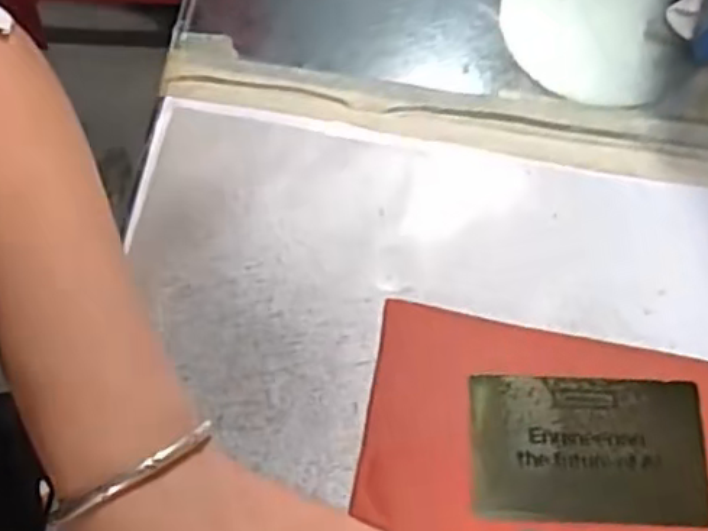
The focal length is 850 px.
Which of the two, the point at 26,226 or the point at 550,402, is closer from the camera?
the point at 26,226

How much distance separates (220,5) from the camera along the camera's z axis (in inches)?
15.41

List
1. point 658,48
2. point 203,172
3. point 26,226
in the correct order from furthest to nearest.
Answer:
point 658,48
point 203,172
point 26,226

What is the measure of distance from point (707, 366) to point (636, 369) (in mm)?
28

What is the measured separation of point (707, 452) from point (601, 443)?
0.04 meters

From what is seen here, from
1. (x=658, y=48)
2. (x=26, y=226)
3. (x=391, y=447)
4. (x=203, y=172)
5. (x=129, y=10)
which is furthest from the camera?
(x=129, y=10)

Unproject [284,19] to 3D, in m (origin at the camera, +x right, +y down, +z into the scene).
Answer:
(-0.032, -0.110, 0.390)

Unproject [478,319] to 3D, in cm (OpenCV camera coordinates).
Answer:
(4.8, 2.1, 33.2)

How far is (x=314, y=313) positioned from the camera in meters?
0.33

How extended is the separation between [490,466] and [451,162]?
0.420ft

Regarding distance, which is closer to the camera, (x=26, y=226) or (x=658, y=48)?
(x=26, y=226)

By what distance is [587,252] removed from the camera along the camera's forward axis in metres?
0.35

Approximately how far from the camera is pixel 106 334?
28.4 cm

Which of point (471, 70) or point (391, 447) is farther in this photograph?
point (471, 70)

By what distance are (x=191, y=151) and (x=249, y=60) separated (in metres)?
0.05

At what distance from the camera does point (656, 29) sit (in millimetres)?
411

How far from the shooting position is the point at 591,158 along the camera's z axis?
367 mm

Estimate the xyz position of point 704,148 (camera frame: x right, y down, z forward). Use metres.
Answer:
(0.145, -0.048, 0.370)

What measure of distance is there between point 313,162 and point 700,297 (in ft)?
0.53

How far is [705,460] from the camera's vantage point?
0.31 metres

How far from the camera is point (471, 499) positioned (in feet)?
0.99

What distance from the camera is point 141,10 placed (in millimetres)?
1274

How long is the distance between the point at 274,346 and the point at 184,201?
7.1 cm
